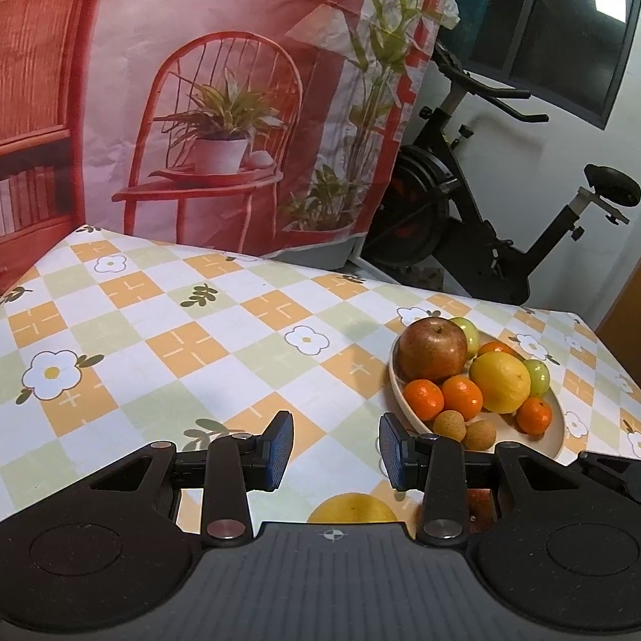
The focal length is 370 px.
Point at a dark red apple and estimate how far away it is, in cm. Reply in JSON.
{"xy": [433, 348], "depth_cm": 30.7}
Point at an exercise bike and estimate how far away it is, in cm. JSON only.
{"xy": [414, 226], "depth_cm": 135.7}
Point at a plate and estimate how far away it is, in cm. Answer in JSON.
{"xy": [548, 444], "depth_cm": 30.3}
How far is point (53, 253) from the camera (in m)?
0.354
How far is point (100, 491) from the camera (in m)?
0.064
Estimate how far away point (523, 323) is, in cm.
52.2
